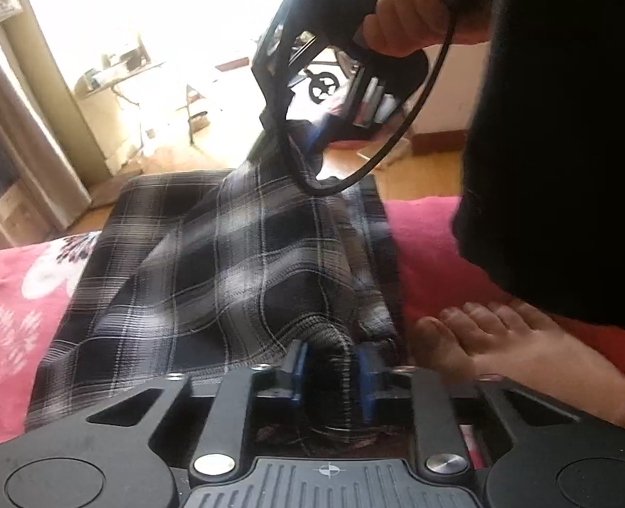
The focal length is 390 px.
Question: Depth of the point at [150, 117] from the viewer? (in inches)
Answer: 76.0

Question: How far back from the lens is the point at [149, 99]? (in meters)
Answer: 1.920

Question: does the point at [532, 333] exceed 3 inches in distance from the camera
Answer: yes

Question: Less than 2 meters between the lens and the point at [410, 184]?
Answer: yes

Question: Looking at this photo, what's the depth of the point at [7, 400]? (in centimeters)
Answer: 22.9

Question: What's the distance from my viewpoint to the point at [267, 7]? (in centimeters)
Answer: 230.3

